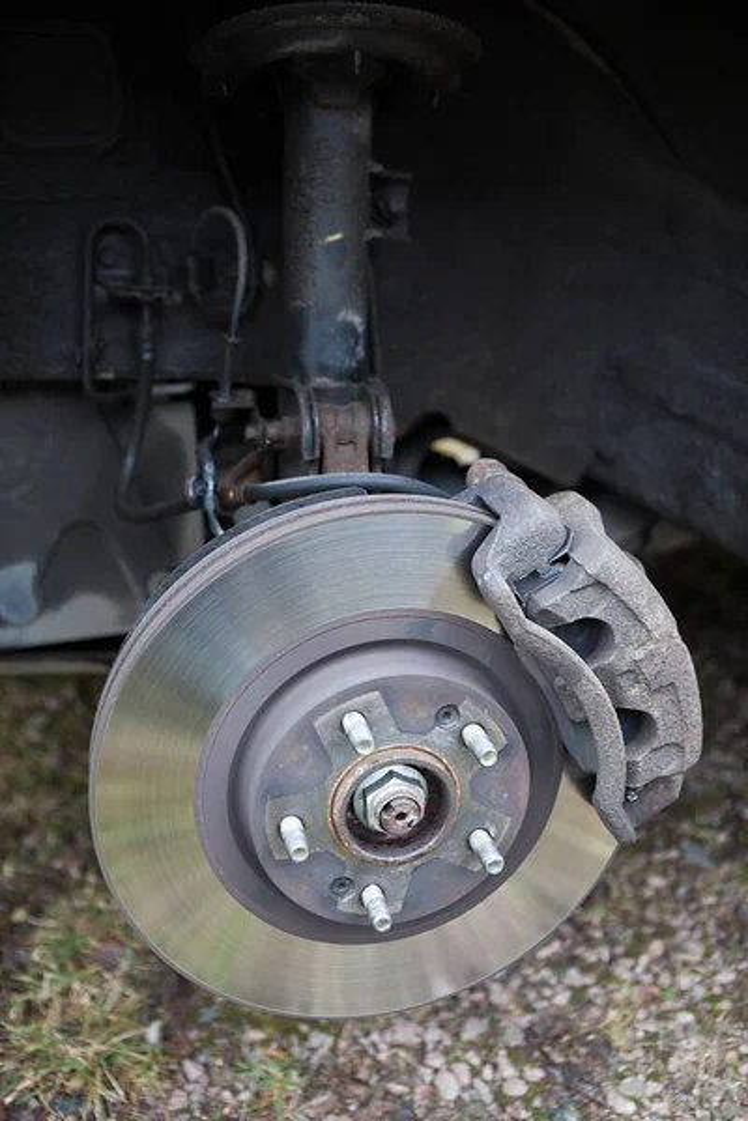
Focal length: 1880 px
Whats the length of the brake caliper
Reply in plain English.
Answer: It measures roughly 20.9 centimetres.
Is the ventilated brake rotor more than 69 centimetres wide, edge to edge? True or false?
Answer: False
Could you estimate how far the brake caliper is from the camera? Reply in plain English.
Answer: Somewhere near 104.1 centimetres.
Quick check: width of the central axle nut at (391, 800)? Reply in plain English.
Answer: It's about 3.9 centimetres across.
